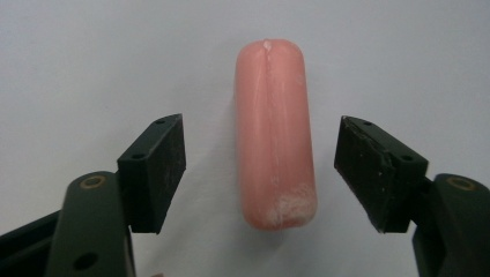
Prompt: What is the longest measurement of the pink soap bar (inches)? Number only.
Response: 2.9

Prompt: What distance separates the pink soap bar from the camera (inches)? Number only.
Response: 3.7

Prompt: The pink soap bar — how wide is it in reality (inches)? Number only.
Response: 1.1

